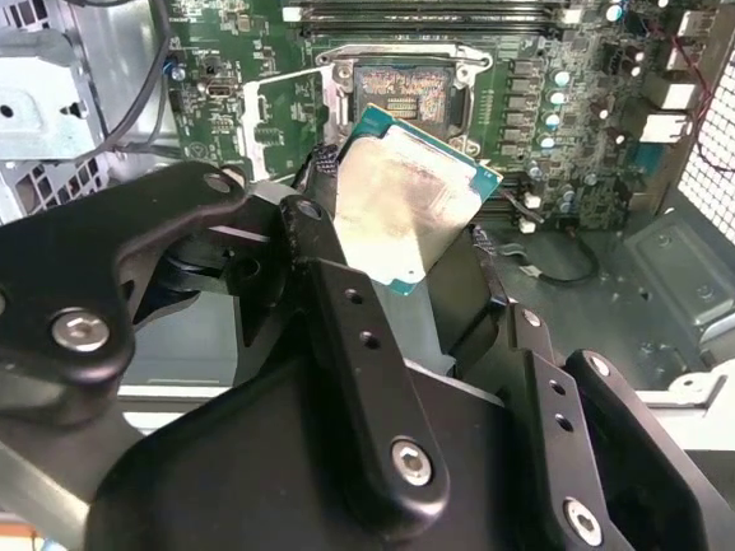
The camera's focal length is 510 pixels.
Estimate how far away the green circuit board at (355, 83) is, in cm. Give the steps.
Actual size ≈ 28.2 cm
Opposite edges: (171, 83), (641, 83)
Size in pixels = 641 − 171 = 470 px
Distance = focal length × actual size / size in pixels = 510 × 28.2 / 470 = 30.6 cm
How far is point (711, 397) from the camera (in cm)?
24.0
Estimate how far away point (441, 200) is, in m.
0.145
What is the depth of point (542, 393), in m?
0.088
